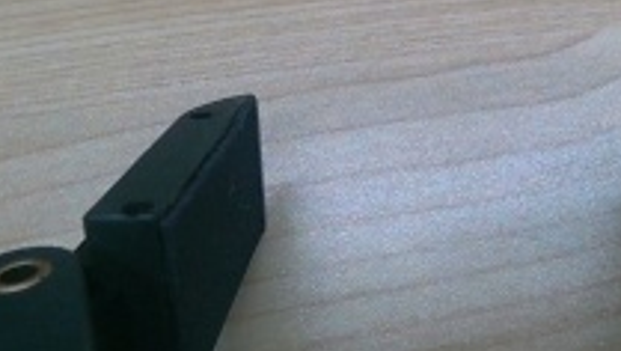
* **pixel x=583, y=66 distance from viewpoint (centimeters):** 11.6
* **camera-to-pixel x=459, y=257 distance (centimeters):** 10.6
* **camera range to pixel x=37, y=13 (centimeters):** 13.5
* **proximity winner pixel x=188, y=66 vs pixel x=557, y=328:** pixel x=557, y=328
